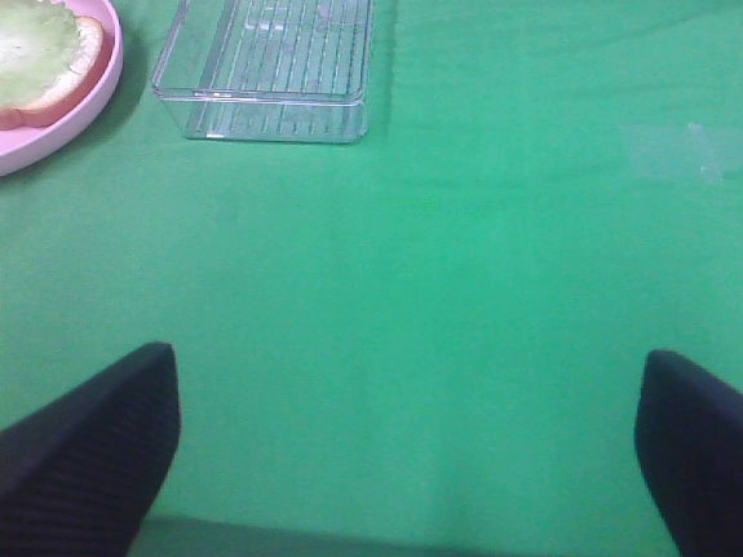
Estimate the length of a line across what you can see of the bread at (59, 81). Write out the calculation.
Real size ≈ 8.5 cm
Edges: (22, 126), (102, 31)
Apparent size = √((102 - 22)² + (126 - 31)²) = 124 px
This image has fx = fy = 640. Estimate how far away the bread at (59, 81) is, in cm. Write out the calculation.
Distance from the camera = focal length · real size / apparent size = 640 · 8.5 / 124 = 43.9 cm
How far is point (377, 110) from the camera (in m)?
0.448
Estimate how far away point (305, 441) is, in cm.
31.9
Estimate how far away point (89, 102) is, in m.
0.419
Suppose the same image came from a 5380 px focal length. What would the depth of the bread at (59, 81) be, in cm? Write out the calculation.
Distance from the camera = focal length · real size / apparent size = 5380 · 8.5 / 124 = 368.8 cm
